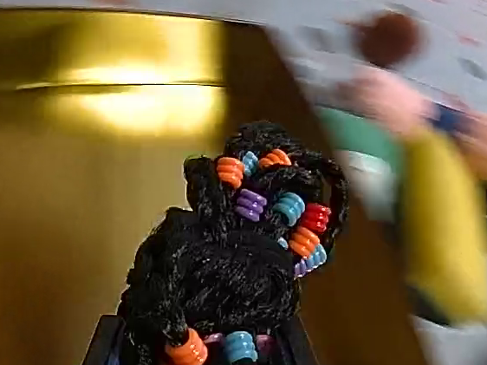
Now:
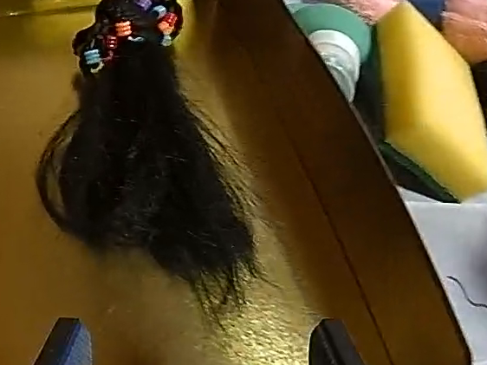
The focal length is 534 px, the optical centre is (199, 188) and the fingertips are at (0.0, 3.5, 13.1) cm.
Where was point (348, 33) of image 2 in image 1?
[376, 155]
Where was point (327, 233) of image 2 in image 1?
out of view
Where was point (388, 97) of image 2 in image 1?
[415, 237]
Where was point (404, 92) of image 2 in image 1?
[431, 235]
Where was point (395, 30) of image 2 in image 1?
[426, 168]
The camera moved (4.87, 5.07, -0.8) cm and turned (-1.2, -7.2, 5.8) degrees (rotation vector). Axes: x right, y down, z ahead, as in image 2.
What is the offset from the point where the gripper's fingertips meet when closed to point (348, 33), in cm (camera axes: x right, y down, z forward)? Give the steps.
In image 1: (376, 155)
Lens distortion: large, but it has little effect on this depth
Without the rotation = (376, 155) rotated by (1.2, 7.2, -5.8) degrees = (449, 120)
Disparity in x = 449 − 348 = 101 px
Pixels from centre = 449 − 199 = 250 px
Depth = (focal length × move right − pixels from centre × move ahead) / disparity = (534 × 4.87 − 250 × (-0.8)) / 101 = (2600.58 − (-200)) / 101 = 2800.58 / 101 = 27.7 cm
Right of the camera ≈ 8.2 cm
Down from the camera ≈ -8.5 cm
From the fingertips = (right, down, depth) − fingertips = (8.2, -8.5, 27.7) − (0.0, 3.5, 13.1) = (8.2, -12.0, 14.6) cm
Between the fingers? no
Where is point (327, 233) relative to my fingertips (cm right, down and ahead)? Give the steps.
In image 1: out of view, so can't triangulate
Depth ≈ 23.8 cm
Right of the camera ≈ 5.9 cm
Down from the camera ≈ 2.1 cm
From the fingertips = (right, down, depth) − fingertips = (5.9, 2.1, 23.8) − (0.0, 3.5, 13.1) = (5.9, -1.4, 10.7) cm
Between the fingers? no
